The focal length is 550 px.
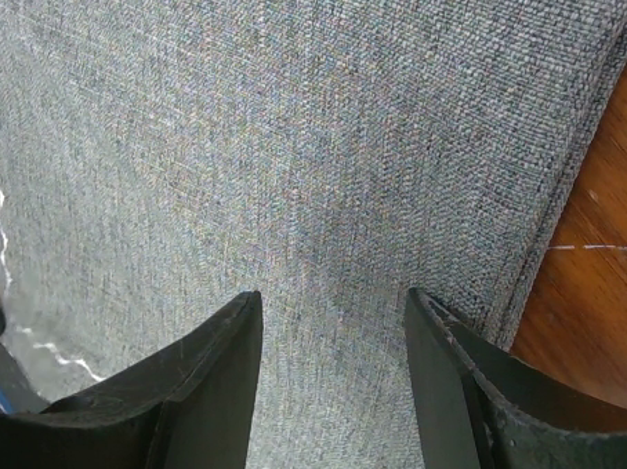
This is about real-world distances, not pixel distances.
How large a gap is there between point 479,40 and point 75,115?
0.513ft

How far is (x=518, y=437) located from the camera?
0.060 m

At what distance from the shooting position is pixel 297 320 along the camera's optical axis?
6.94 inches

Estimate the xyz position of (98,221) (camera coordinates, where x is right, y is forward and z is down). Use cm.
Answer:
(-8.8, 22.5, -0.5)

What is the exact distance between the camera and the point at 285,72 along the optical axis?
0.478 ft

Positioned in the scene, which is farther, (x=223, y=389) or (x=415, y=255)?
(x=415, y=255)

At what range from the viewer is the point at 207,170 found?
0.579 feet

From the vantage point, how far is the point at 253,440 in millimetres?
216

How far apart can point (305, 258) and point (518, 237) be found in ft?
0.213

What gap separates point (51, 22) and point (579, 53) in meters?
0.177

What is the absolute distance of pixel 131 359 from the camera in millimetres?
248

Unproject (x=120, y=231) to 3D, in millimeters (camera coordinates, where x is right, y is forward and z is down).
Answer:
(-76, 219, -1)

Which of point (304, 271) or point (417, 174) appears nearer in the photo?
point (417, 174)

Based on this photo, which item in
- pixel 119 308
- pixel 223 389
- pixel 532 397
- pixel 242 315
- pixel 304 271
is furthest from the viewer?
pixel 119 308

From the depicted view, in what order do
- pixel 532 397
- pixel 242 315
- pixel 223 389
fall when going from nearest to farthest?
pixel 532 397
pixel 223 389
pixel 242 315

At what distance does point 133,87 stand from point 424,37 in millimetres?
106

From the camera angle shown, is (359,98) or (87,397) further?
(359,98)

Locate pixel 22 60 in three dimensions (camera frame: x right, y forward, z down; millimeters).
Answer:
(-113, 214, -68)

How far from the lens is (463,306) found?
0.138m

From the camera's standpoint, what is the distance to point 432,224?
0.135m

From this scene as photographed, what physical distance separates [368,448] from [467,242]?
8.5 centimetres

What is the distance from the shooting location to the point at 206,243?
0.190 meters

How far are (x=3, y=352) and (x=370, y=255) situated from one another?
1.011 feet
